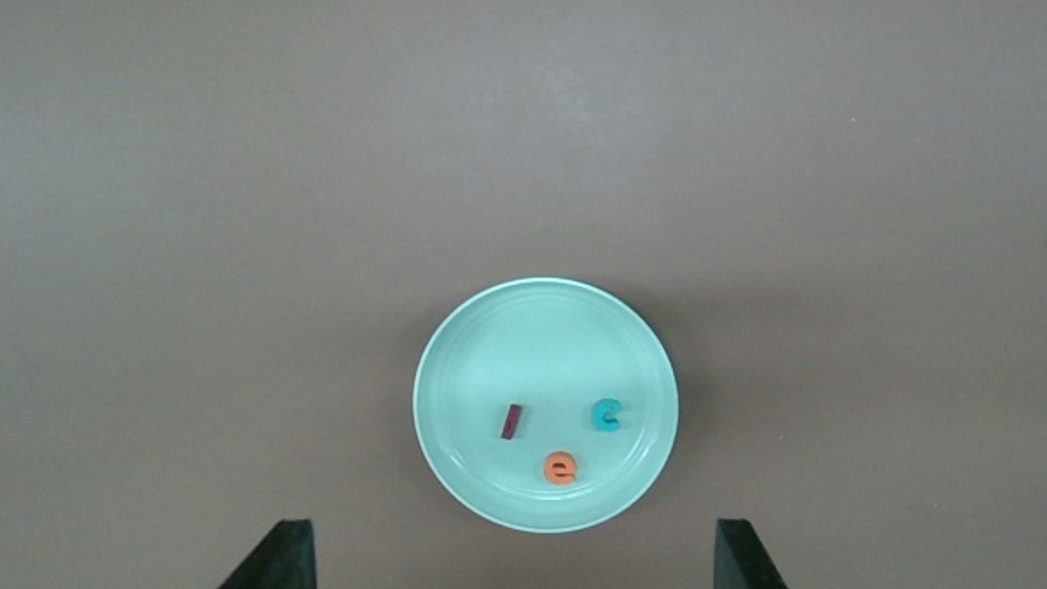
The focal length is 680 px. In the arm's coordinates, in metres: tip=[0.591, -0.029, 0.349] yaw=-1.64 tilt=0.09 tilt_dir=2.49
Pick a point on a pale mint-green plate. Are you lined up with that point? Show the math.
Pale mint-green plate: at (551, 348)
Spot straight below the gripper: (568, 288)
Error right in the image ≈ -0.015 m
Error up in the image ≈ -0.049 m
Image right, in the arm's axes = (cos(yaw), sin(yaw)) = (cos(-1.64), sin(-1.64)) = (-0.069, -0.998)
Image up, in the arm's axes = (-sin(yaw), cos(yaw)) = (0.998, -0.069)
Move = error right · image right + error up · image up = -0.015 · (-0.069, -0.998) + (-0.049) · (0.998, -0.069) = (-0.048, 0.018) m
Target = tip + move = (0.591, -0.029) + (-0.048, 0.018) = (0.543, -0.011) m
Length of the move = √((-0.048)² + 0.018²) = 0.051 m
Lined up (within 0.02 m)? 0.051 ≥ 0.02, so no
